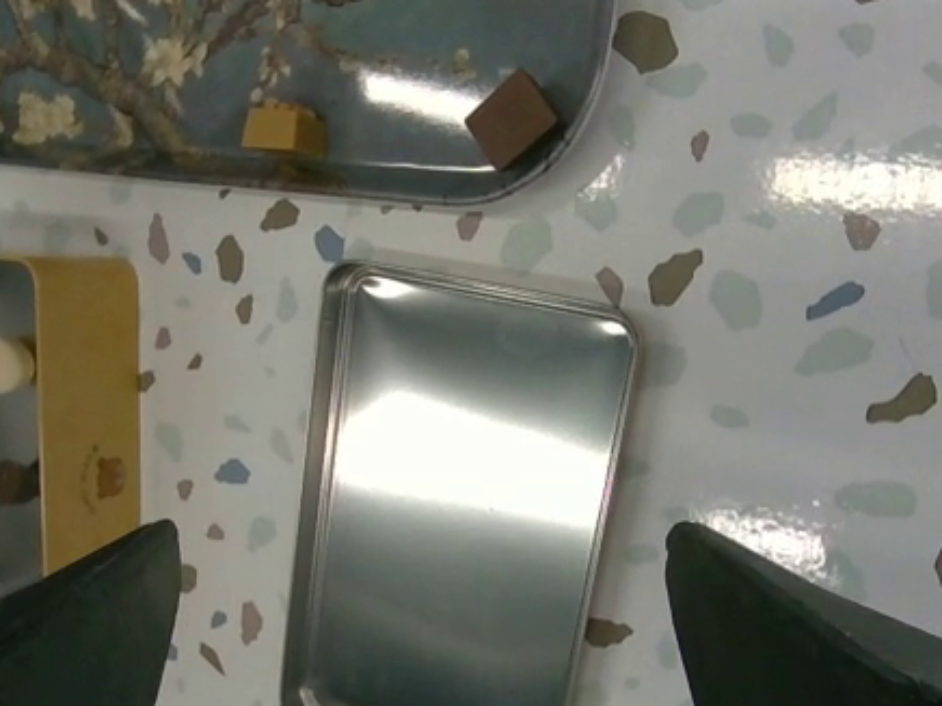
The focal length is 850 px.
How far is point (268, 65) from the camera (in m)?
0.312
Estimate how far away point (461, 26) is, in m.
0.274
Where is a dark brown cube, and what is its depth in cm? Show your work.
Location: (502, 117)
Edges: (481, 145), (543, 92)
Span in the image = √((543 − 481)² + (145 − 92)²) = 82 px
True span ≈ 2.4 cm
Distance from the camera = focal length × true span / span in the image = 850 × 2.4 / 82 = 24.9 cm
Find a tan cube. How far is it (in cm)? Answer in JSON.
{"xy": [279, 126], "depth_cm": 29.2}
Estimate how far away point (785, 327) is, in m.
0.246
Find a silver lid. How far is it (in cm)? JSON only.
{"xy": [456, 536], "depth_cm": 31.1}
